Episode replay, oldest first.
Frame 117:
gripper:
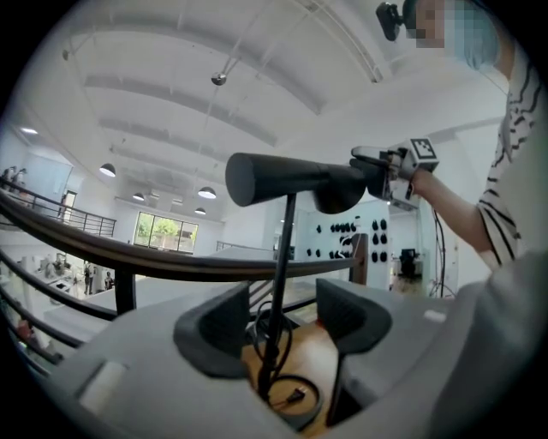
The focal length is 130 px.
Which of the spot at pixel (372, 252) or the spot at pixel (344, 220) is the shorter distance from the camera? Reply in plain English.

The spot at pixel (372, 252), I think.

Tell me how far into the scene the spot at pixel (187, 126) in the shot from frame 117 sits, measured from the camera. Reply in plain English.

Around 2.97 m.

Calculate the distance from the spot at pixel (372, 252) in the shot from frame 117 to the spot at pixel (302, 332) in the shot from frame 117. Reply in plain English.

Approximately 3.77 m.

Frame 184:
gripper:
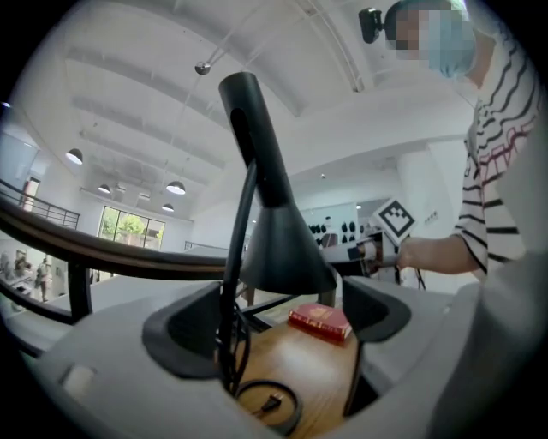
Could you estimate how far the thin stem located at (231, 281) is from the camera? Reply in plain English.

Around 0.10 m.

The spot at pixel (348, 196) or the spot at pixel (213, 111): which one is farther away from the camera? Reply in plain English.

The farther one is the spot at pixel (348, 196).

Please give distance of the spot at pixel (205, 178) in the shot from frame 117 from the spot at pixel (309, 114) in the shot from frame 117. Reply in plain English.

About 4.81 m, straight-line.

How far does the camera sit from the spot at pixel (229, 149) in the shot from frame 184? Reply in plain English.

The spot at pixel (229, 149) in the shot from frame 184 sits about 3.97 m away.

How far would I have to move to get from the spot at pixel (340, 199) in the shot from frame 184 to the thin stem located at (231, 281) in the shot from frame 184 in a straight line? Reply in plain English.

That's roughly 4.33 m.

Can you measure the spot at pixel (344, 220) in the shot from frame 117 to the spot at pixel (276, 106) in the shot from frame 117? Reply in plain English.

They're about 3.98 m apart.

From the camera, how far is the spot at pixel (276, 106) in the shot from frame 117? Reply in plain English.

Looks like 2.58 m.

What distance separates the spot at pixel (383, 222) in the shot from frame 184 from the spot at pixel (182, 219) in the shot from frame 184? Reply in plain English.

About 8.39 m.

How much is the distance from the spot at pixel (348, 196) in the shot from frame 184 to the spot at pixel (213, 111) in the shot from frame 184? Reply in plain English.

Close to 4.61 m.

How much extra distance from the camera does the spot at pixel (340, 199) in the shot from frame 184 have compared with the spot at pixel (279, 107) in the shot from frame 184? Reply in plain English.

by 1.36 m

